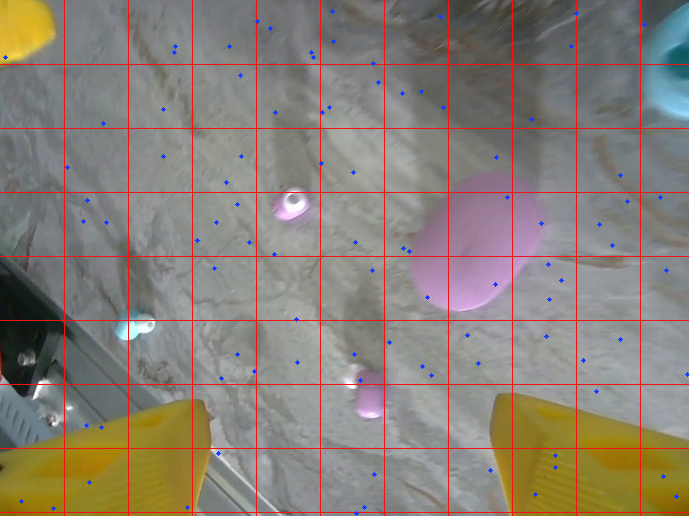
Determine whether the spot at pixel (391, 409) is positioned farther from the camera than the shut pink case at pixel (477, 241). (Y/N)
Y
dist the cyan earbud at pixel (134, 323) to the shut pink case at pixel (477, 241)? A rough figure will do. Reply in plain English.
Taking depth into account, the cyan earbud at pixel (134, 323) and the shut pink case at pixel (477, 241) are 22 cm apart.
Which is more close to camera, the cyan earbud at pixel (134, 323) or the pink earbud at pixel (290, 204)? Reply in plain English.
Between the cyan earbud at pixel (134, 323) and the pink earbud at pixel (290, 204), the one closer to the camera is the pink earbud.
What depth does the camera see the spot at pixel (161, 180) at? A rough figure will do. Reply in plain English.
In camera coordinates, the spot at pixel (161, 180) has a depth of 27 cm.
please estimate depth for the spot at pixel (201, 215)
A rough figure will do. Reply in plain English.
The spot at pixel (201, 215) is at a depth of 26 cm.
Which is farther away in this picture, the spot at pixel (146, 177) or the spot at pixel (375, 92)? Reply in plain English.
Ranking the spot at pixel (146, 177) and the spot at pixel (375, 92) by depth, the farther comes out as the spot at pixel (146, 177).
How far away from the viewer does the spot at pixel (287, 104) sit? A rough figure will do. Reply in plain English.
From the viewpoint of this photo, the spot at pixel (287, 104) is 23 cm away.
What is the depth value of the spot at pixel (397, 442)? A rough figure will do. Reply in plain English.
The depth at the spot at pixel (397, 442) is 20 cm.
